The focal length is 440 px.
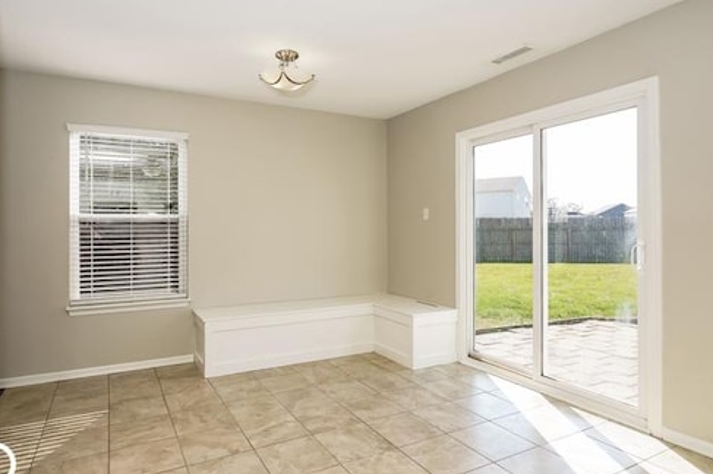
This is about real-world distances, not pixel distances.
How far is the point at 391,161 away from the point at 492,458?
341cm

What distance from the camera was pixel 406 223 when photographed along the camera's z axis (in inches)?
194

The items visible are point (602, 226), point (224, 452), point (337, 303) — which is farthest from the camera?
point (337, 303)

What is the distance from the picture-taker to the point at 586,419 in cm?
299

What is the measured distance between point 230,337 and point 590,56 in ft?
11.4

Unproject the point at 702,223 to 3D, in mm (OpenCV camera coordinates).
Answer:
(1895, -78, 2525)

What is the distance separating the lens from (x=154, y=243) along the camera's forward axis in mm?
3941

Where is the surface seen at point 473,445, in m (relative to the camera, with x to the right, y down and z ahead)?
(0.67, 1.21, 2.61)

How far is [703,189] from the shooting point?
252 centimetres

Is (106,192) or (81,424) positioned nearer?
(81,424)

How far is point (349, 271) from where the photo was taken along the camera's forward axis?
16.3ft

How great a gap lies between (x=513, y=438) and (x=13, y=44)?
13.7ft

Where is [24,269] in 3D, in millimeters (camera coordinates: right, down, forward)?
(-2688, 266, 3434)

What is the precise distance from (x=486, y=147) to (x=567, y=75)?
3.20ft

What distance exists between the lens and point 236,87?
3913 mm

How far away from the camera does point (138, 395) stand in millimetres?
3272

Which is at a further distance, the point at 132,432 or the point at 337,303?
the point at 337,303

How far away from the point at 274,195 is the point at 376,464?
2.84m

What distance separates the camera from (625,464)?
2419mm

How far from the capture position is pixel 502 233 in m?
3.91

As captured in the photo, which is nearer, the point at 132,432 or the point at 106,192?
the point at 132,432

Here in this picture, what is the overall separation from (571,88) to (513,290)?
1636 millimetres

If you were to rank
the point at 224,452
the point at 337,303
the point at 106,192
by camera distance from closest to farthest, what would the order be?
the point at 224,452 → the point at 106,192 → the point at 337,303
